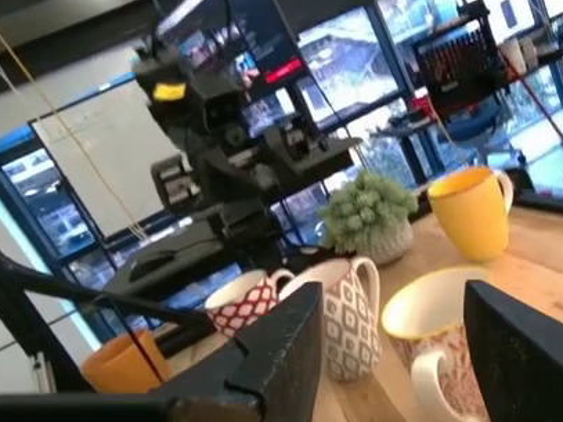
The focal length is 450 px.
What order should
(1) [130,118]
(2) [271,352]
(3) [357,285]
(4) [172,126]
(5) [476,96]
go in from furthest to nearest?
(1) [130,118] > (5) [476,96] > (4) [172,126] > (3) [357,285] > (2) [271,352]

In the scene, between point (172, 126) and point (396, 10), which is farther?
point (396, 10)

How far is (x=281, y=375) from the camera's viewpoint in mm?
65

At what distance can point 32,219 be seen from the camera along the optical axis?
3.667 meters

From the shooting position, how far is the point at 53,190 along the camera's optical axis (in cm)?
363.5

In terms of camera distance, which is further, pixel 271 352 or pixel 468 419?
pixel 468 419

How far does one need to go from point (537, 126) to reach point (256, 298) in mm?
3895

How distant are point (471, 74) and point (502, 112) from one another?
1.359 metres

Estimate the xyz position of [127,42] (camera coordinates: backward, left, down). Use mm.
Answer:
(-3534, 1101, -1236)

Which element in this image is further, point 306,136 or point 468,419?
point 306,136

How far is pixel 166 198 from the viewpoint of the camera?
1.564 feet

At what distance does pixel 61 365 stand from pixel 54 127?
3.090m

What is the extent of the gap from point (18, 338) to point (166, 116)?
0.448 meters

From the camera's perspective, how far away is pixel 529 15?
374.1 cm

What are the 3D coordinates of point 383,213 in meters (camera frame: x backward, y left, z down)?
(-0.634, -0.148, 0.004)

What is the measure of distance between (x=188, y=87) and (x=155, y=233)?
319.7cm

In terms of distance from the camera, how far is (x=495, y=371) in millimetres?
80

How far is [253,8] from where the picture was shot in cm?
112.0

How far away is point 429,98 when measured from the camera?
2.427 metres

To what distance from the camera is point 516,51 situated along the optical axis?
2447 millimetres

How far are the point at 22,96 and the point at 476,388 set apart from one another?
3853 millimetres

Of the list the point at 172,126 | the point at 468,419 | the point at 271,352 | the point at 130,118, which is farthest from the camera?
the point at 130,118

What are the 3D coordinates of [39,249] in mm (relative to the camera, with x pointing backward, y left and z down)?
(-3694, 1791, 296)
